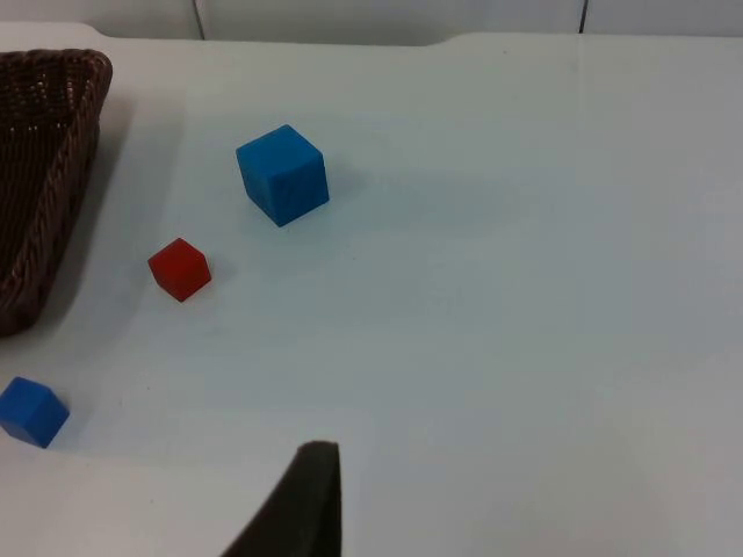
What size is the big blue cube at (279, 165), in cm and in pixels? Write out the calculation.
Physical size ≈ 6.7 cm
Endpoints: (265, 135), (304, 214)
Apparent size = √((304 - 265)² + (214 - 135)²) = 88 px
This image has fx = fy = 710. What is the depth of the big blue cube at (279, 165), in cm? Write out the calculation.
Depth = focal length · physical size / apparent size = 710 · 6.7 / 88 = 54.1 cm
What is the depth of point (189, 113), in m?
0.662
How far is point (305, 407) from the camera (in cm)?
44.9
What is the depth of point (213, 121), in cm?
65.2
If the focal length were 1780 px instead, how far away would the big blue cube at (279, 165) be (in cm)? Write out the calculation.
Depth = focal length · physical size / apparent size = 1780 · 6.7 / 88 = 135.5 cm
